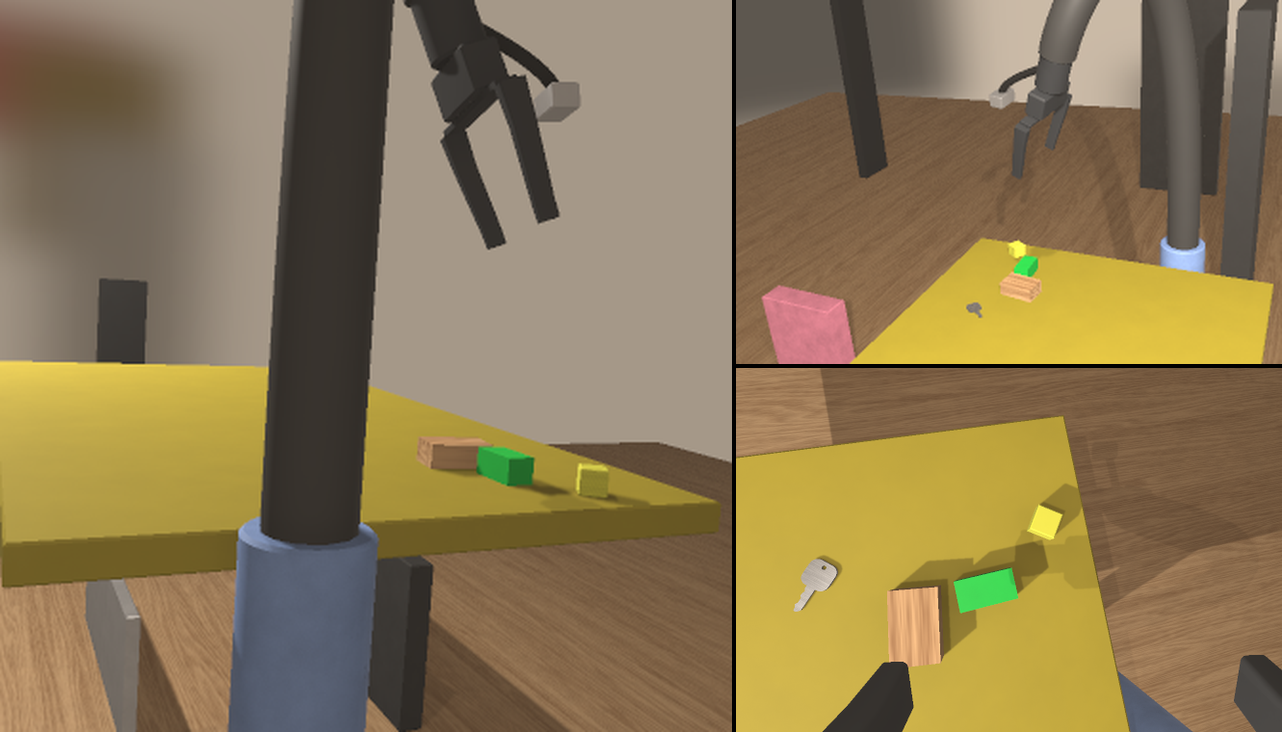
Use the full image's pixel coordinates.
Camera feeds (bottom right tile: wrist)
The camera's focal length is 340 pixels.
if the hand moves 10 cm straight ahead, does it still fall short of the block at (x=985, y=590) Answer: yes
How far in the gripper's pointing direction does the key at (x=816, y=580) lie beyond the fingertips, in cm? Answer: 19.4 cm forward.
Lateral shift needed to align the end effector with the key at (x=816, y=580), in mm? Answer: From here, 213 mm to the left.
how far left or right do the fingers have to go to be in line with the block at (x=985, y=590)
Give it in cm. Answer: Just about 6.1 cm to the left.
